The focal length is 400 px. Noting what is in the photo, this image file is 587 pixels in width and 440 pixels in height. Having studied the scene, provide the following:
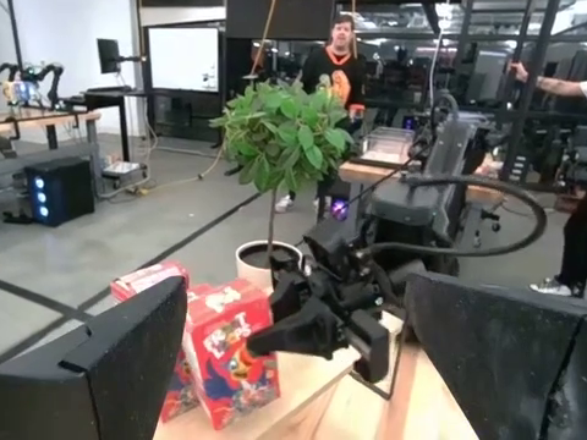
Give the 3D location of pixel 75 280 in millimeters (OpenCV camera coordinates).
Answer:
(-1270, 352, 2183)

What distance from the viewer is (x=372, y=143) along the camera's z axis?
2.342 meters

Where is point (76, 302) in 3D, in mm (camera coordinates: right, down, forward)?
(-1147, 437, 1982)

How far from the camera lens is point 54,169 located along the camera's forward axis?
8.539 feet

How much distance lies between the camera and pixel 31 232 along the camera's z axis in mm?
2689

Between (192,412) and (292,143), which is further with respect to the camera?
(292,143)

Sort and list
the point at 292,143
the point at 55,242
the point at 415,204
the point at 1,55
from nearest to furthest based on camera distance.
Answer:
1. the point at 415,204
2. the point at 292,143
3. the point at 55,242
4. the point at 1,55

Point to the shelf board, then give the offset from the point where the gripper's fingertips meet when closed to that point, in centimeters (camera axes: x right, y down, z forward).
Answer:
[306,378], offset (1.4, 16.7, 35.6)

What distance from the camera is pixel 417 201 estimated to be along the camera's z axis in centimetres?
40.1

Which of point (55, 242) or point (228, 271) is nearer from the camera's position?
point (228, 271)

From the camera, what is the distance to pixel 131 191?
3.486 meters

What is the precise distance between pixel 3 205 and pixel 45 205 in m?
0.501

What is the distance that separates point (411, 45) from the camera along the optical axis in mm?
3741

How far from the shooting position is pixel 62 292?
2.054 metres

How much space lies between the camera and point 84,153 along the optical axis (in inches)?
113.82

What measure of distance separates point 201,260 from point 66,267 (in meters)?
0.828

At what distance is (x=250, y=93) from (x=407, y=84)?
3.529m

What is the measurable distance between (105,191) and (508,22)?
3582 millimetres
